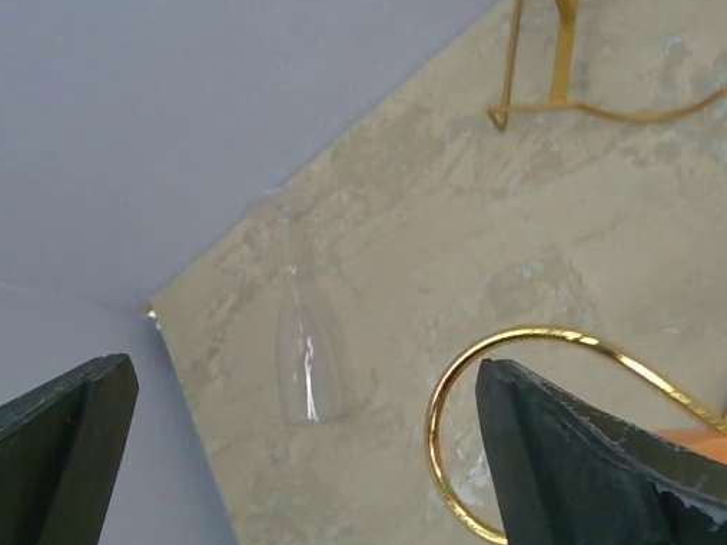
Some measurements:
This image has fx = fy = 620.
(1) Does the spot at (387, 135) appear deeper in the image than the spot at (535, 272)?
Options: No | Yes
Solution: Yes
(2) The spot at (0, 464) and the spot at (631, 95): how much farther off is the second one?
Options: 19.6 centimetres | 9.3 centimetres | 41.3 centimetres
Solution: 41.3 centimetres
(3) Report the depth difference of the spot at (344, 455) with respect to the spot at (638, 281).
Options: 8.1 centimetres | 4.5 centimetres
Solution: 8.1 centimetres
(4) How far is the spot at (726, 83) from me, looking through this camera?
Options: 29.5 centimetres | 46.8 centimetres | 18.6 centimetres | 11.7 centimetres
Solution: 46.8 centimetres
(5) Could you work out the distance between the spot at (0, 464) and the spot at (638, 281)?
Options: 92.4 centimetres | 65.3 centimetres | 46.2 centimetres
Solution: 46.2 centimetres
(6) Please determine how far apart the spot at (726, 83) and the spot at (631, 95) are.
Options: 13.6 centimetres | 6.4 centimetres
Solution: 6.4 centimetres
